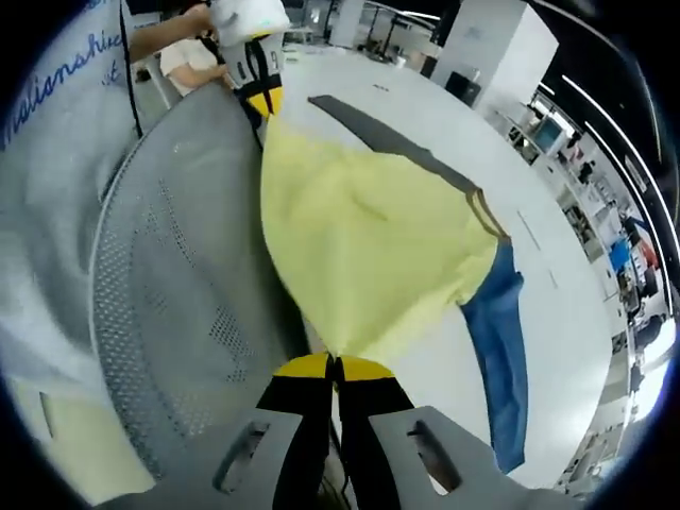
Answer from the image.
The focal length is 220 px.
As seen in the photo, which lies farther from the camera: the white table at <425, 117> or the grey template strip at <367, 132>?
(A) the grey template strip
(B) the white table
-> (B)
From this vantage point, how far off is the spot at pixel <411, 165>?
(A) 709 mm
(B) 390 mm
-> (B)
Does the spot at pixel <447, 411> lie beyond 100 mm of the camera?
(A) Yes
(B) No
-> (A)
Give me the difference in range between the spot at pixel <497, 111> and the spot at pixel <369, 124>, the first being farther.
(A) 399 mm
(B) 730 mm
(C) 1335 mm
-> (C)
So how far away from us is the spot at pixel <300, 338> in this picture?
(A) 215 mm
(B) 130 mm
(C) 586 mm
(D) 355 mm
-> (A)
i need the depth for the spot at pixel <428, 205>
(A) 121 mm
(B) 205 mm
(C) 345 mm
-> (C)
